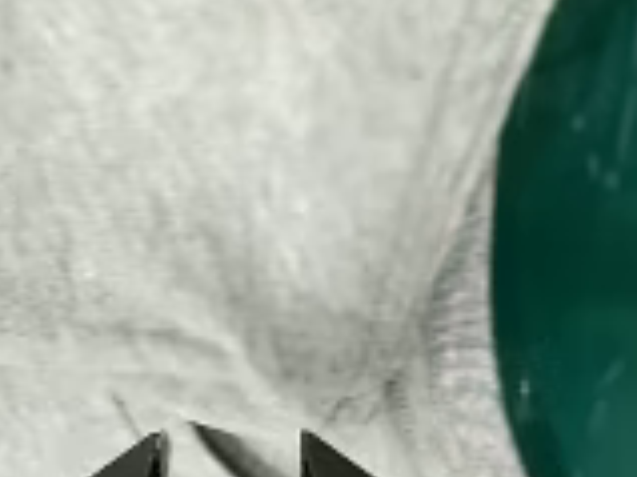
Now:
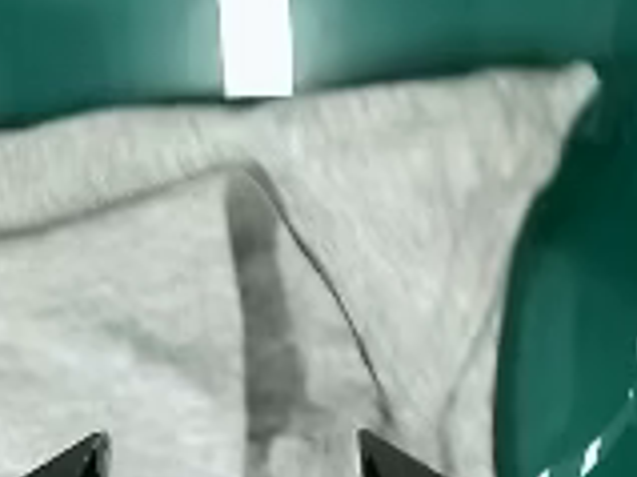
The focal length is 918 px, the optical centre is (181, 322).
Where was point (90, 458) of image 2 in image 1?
on the gripper
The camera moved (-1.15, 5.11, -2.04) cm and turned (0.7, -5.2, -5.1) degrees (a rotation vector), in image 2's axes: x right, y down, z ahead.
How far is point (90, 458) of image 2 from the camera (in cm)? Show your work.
In image 1: it moves with the camera, so can't triangulate
Depth by eye ≈ 15.5 cm
